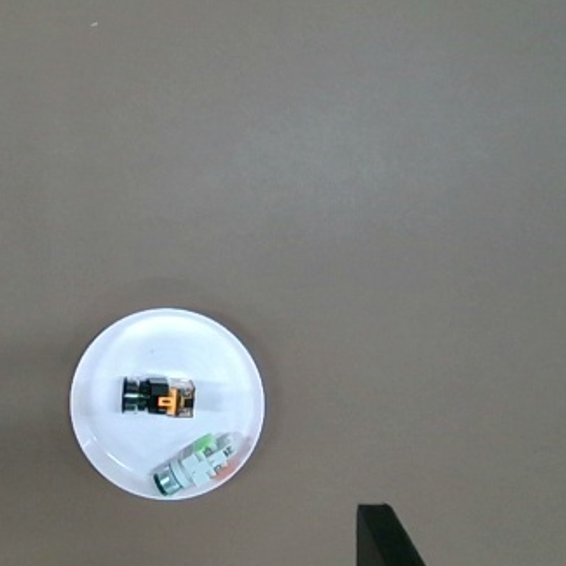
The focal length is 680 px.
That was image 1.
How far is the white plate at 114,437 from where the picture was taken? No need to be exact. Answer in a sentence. The white plate at 114,437 sits 66 centimetres from the camera.
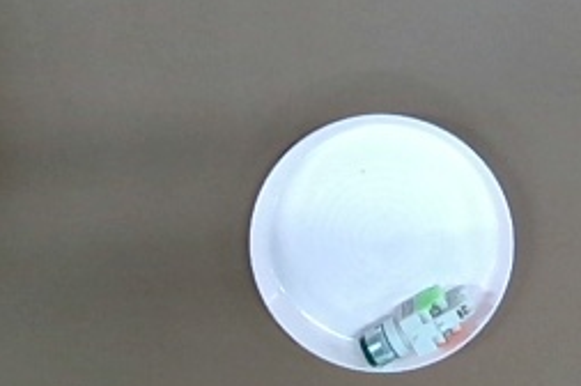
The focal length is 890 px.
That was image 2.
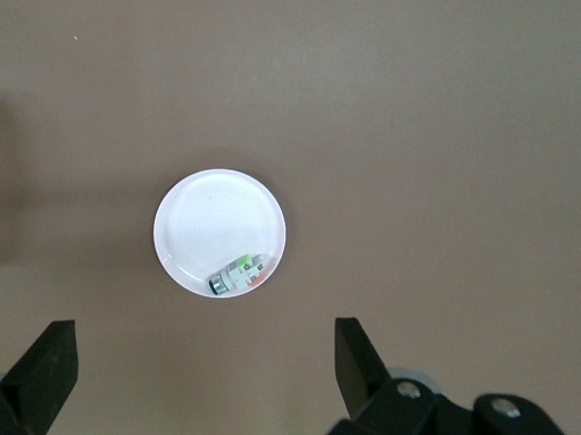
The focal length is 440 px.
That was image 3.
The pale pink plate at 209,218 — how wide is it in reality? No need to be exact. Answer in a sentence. The width across the pale pink plate at 209,218 works out to 19 centimetres.
